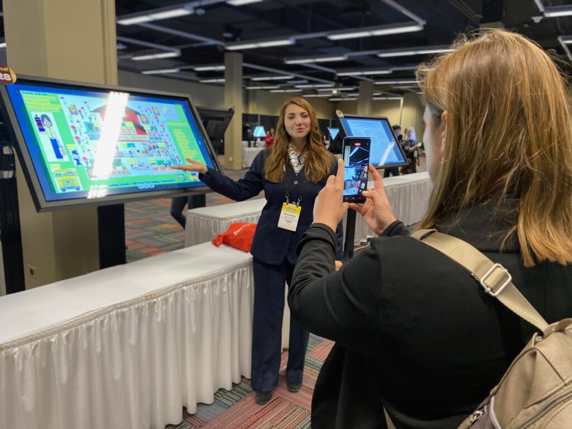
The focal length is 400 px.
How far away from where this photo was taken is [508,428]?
1.52ft

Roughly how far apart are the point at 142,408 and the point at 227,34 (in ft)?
28.0

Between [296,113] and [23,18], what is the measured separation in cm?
131

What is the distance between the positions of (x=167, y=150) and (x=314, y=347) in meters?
1.48

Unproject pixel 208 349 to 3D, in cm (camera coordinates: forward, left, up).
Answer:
(178, 34, -60)

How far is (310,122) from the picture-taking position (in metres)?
1.86

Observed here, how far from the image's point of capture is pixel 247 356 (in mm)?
2045

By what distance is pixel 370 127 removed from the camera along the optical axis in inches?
154

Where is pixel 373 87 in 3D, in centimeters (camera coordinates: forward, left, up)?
(1739, -381, 550)

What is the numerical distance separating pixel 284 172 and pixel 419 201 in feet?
12.6

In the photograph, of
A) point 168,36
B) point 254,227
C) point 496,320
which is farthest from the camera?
point 168,36

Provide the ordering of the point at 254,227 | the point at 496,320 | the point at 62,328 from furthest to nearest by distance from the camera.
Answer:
the point at 254,227 → the point at 62,328 → the point at 496,320

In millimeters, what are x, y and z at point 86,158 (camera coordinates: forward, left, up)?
(1521, 754, 213)

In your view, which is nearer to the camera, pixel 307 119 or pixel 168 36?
pixel 307 119

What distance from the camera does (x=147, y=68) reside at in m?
14.0

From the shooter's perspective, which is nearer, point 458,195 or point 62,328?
point 458,195

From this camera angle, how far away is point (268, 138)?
990 centimetres

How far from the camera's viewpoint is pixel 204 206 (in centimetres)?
371

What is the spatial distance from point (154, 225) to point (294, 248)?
12.4 feet

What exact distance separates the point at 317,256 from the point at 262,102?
20796mm

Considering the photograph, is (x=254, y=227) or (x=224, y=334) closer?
(x=224, y=334)

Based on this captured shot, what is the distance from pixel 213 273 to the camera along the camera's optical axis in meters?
1.76

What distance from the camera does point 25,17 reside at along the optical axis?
1809 mm
